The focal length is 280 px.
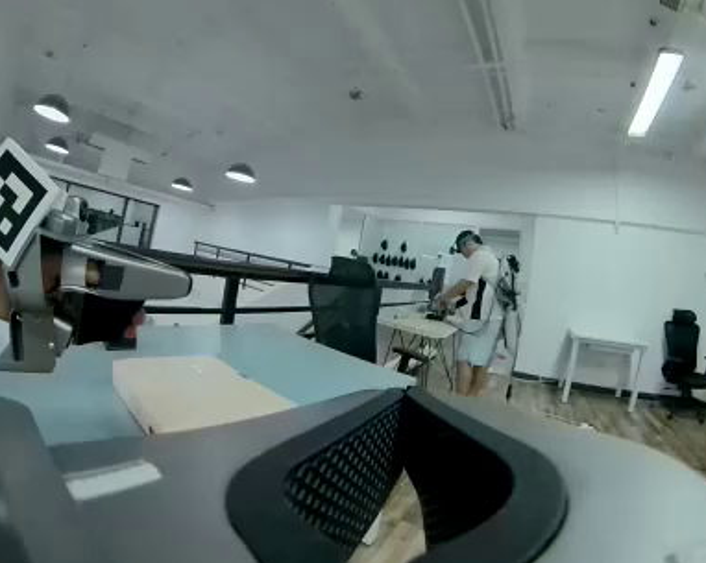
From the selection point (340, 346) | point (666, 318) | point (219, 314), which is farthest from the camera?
point (666, 318)

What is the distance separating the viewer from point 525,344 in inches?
122.21

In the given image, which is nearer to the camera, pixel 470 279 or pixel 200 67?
pixel 470 279

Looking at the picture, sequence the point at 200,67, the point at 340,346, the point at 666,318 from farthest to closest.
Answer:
the point at 200,67 → the point at 666,318 → the point at 340,346

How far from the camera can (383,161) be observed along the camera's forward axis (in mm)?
4335

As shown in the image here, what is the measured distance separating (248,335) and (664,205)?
4337 millimetres

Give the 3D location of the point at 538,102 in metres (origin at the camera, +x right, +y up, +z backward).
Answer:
(2.241, 2.236, -2.546)

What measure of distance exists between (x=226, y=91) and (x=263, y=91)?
66.0cm

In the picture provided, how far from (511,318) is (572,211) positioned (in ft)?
6.521

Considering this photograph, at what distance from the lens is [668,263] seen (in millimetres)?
2025

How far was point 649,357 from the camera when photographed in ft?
7.032

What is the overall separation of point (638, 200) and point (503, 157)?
189.5 cm

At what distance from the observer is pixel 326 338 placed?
1.625 m

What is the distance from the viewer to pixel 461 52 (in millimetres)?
2262

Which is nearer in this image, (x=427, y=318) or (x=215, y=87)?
(x=427, y=318)

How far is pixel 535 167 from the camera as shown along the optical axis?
117.49 inches

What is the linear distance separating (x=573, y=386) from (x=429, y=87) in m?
4.327

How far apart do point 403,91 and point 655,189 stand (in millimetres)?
3569

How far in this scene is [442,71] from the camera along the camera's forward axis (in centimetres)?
266.8

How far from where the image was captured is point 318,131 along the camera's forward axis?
187.72 inches

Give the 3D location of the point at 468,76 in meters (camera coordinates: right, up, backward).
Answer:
(1.288, 2.445, -2.599)

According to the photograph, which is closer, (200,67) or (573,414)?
(573,414)

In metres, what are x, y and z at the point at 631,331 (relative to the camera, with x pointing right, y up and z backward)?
(3.231, -0.706, -2.312)
